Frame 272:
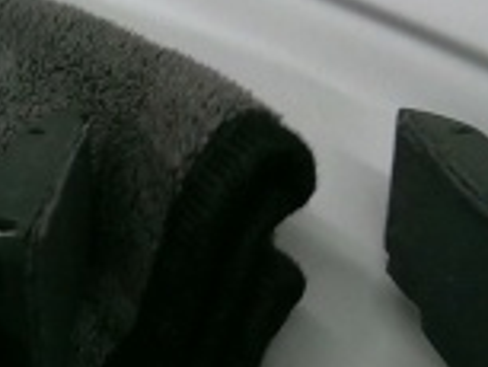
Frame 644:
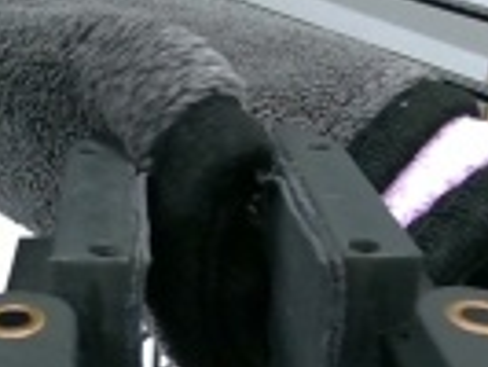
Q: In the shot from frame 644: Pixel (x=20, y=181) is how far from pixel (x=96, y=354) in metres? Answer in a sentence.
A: The Euclidean distance from pixel (x=96, y=354) to pixel (x=20, y=181) measures 0.064 m.
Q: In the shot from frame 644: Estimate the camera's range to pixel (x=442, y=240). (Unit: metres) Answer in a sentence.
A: Pixel (x=442, y=240) is at a depth of 0.102 m.
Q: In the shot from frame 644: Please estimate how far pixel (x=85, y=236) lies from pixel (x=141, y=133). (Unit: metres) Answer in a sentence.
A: Taking depth into account, pixel (x=85, y=236) and pixel (x=141, y=133) are 0.025 m apart.
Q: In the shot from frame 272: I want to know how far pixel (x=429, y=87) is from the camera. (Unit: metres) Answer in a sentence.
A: The camera sees pixel (x=429, y=87) at a depth of 0.129 m.
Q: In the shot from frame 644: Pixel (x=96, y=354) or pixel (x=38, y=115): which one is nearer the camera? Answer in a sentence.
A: Of pixel (x=38, y=115) and pixel (x=96, y=354), the one nearer the lens is pixel (x=96, y=354).
